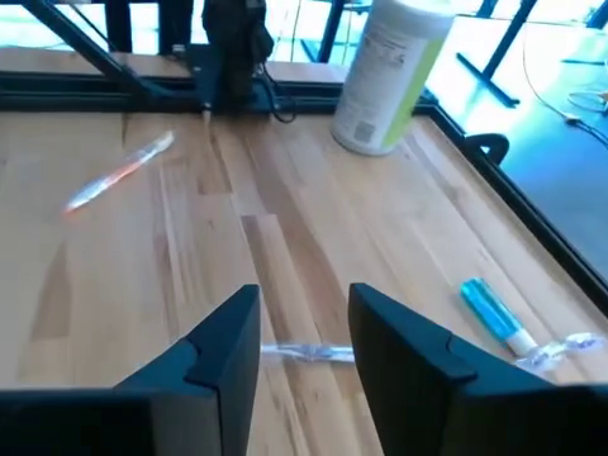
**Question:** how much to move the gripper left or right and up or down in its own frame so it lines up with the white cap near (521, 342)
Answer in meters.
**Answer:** Right: 0.246 meters / down: 0.203 meters.

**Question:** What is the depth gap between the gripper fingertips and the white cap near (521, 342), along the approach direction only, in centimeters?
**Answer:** ~25.6 centimeters.

